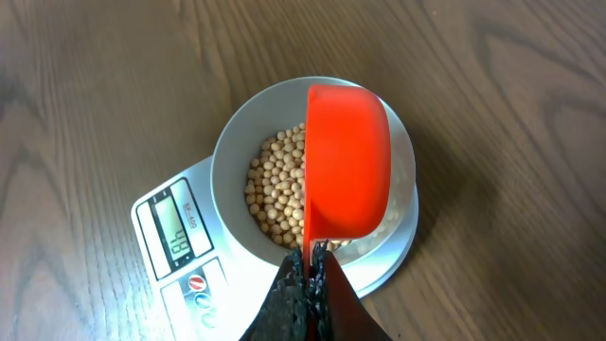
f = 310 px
What's nearer the camera in this picture, point (445, 46) or point (192, 265)?
point (192, 265)
i need the depth for point (275, 234)
A rough figure will do.
approx. 20 cm
How far is point (441, 276) from me, looking through this camera? A rough figure will do.
approx. 22 cm
Quick one: depth of point (66, 84)? A rough figure will do.
approx. 34 cm
Give me the direct distance from point (441, 276) to point (275, 234). A rough figure will do.
approx. 13 cm
Is distance camera to point (579, 199) smaller than 38 cm? Answer yes or no.
yes
